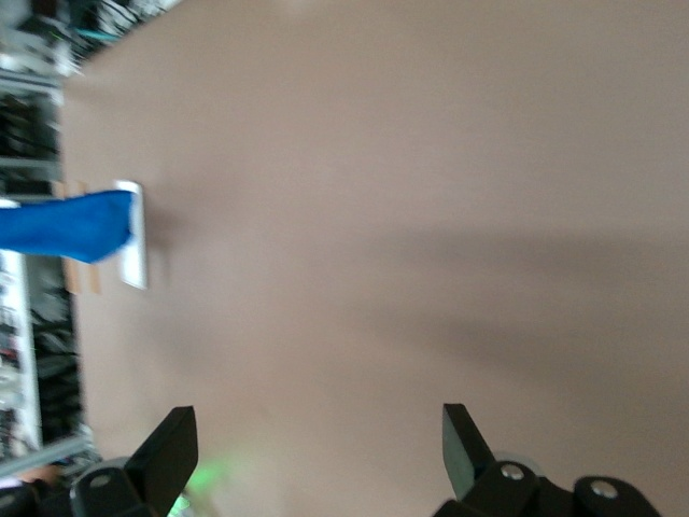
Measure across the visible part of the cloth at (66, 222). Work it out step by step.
Real span: about 11.1 cm
Edge pixels: (66, 199), (66, 256)
Apparent span = 256 - 199 = 57 px
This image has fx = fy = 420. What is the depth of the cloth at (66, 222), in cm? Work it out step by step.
Depth = focal length * real span / apparent span = 420 * 11.1 / 57 = 81.8 cm
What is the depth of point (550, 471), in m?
0.367
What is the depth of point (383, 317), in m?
0.482
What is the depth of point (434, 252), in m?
0.429
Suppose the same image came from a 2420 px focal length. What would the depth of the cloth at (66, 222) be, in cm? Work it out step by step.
Depth = focal length * real span / apparent span = 2420 * 11.1 / 57 = 471.3 cm
